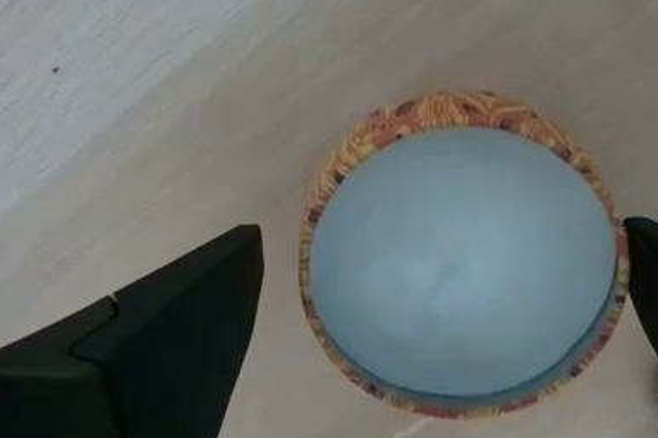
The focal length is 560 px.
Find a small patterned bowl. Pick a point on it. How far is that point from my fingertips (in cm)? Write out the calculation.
Where the fingertips would meet: at (437, 240), depth: about 11.0 cm
Small patterned bowl: at (463, 251), depth: about 9.7 cm
Ahead = object depth - fingertip depth = 9.7 - 11.0 = -1.3 cm
Right of the fingertips: about 0.3 cm
Down from the fingertips: about 0.0 cm
Straight-line distance = sqrt(ahead^2 + right^2 + down^2) = sqrt((-1.3)^2 + 0.3^2 + 0.0^2) = 1.3 cm
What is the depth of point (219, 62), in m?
0.121
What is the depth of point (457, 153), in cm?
9.5
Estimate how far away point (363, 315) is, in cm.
10.0
